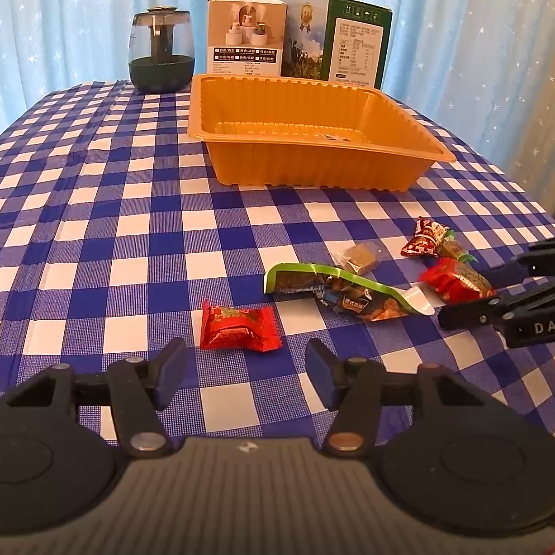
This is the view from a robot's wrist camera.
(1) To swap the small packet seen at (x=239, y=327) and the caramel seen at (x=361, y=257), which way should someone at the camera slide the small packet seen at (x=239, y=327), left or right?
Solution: Right.
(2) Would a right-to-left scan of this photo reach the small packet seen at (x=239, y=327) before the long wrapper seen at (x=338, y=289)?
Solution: No.
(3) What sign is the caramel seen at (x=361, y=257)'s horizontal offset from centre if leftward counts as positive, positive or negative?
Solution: Negative.
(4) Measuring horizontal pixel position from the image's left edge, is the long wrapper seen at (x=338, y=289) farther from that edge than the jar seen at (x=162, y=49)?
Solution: Yes.
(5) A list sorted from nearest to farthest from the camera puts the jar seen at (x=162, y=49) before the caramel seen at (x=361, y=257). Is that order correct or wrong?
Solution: Wrong.
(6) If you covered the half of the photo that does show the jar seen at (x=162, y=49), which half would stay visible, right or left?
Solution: Right.
